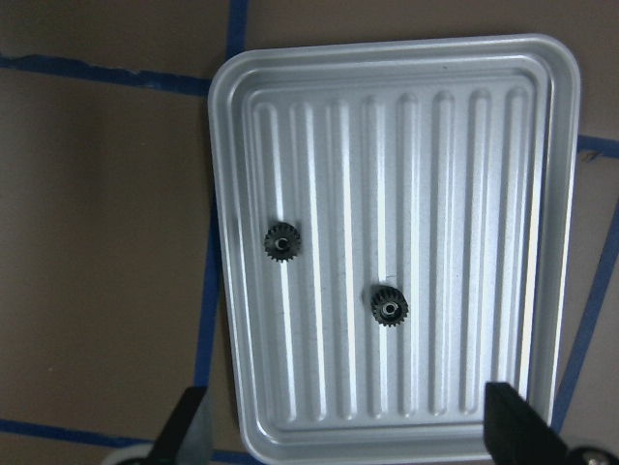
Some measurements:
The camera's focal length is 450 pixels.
After a 300 mm push forward along its pointing axis, is the end effector still shy of the tray @ x=230, y=116?
Answer: no
After a 260 mm push forward along its pointing axis, is the end effector still shy of the bearing gear @ x=387, y=306?
Answer: no
